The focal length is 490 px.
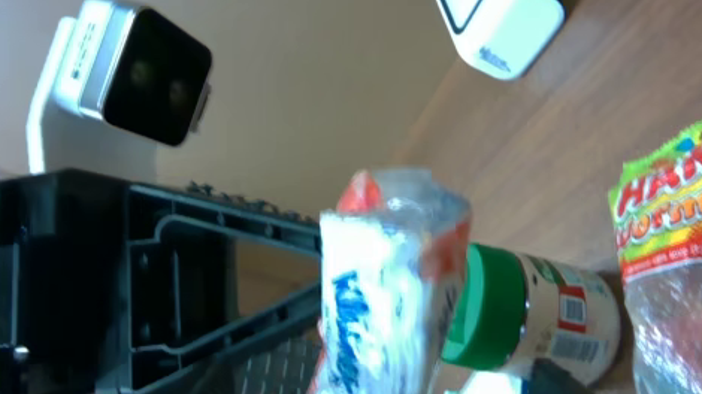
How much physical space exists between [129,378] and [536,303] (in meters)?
0.177

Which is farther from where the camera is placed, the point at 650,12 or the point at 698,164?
the point at 650,12

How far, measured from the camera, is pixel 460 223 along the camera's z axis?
0.321 feet

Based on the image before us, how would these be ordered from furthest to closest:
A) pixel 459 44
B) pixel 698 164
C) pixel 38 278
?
pixel 459 44
pixel 698 164
pixel 38 278

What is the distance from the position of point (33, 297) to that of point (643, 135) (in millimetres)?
291

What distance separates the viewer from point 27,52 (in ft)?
2.438

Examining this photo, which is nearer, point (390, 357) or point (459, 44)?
point (390, 357)

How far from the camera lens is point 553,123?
14.36 inches

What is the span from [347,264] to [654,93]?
0.254 m

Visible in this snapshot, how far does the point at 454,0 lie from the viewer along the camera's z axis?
443mm

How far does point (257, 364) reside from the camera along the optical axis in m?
0.611

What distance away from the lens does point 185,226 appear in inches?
6.09

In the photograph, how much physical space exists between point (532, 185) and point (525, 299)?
0.164 metres

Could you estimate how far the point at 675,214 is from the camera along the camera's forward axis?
18.9 centimetres

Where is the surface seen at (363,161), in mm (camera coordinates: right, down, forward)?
(25, -63, 871)

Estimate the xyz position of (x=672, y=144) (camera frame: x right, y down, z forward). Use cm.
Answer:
(16.5, -2.7, 23.8)

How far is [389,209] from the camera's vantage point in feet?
0.322

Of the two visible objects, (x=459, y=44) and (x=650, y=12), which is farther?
(x=459, y=44)

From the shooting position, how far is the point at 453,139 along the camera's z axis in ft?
1.889

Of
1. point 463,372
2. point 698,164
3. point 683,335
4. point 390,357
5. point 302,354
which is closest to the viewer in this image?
point 390,357

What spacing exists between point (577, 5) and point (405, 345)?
376 mm

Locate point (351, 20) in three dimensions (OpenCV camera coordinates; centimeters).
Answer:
(0.2, -22.7, 62.5)

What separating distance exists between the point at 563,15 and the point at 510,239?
0.187 m
